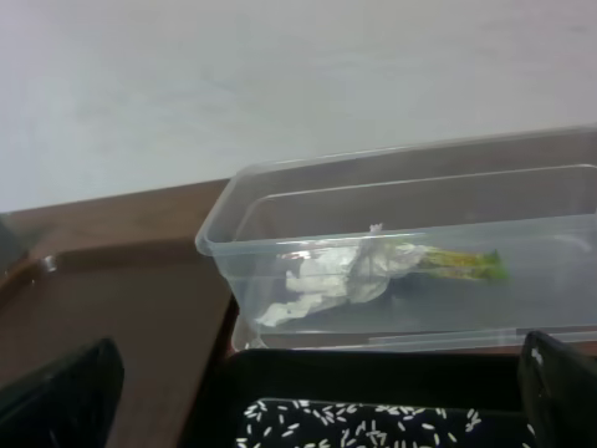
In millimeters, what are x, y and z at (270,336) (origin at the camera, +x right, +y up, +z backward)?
(-22, -92, -330)

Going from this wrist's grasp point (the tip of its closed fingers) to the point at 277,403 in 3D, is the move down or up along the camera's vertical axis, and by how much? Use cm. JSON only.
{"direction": "down", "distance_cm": 8.9}

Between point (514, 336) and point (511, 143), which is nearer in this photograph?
point (514, 336)

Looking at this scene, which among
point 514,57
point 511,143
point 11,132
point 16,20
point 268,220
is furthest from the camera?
point 11,132

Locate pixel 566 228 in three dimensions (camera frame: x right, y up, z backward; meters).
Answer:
(0.162, -0.003, -0.237)

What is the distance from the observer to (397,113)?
561 mm

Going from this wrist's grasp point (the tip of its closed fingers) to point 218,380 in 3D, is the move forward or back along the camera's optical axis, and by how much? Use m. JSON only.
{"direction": "forward", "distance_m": 0.172}

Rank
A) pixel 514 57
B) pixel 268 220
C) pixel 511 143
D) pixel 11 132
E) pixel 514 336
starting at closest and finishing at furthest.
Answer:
pixel 514 336 < pixel 511 143 < pixel 268 220 < pixel 514 57 < pixel 11 132

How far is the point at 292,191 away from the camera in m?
0.380

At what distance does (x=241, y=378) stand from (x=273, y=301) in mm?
64

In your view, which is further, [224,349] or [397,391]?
[224,349]

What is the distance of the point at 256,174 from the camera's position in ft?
1.208

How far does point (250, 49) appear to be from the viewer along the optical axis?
1.778 feet

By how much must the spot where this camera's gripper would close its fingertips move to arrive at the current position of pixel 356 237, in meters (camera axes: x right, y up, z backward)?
(0.035, 0.026, -0.170)

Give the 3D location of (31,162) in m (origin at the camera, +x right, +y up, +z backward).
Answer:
(-0.440, 0.102, -0.678)

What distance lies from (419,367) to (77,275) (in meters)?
0.411

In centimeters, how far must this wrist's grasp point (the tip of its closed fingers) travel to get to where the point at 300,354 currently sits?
17.9

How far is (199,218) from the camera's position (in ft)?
1.812

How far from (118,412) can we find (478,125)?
21.16 inches

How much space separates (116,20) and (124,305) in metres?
0.386

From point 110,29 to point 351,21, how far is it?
326 millimetres

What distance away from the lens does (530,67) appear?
509mm

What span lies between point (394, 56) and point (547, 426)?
20.49 inches

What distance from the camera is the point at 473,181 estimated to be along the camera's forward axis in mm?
348

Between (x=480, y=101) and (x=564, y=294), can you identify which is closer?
(x=564, y=294)

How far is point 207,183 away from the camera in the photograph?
0.650m

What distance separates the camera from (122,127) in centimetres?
62.5
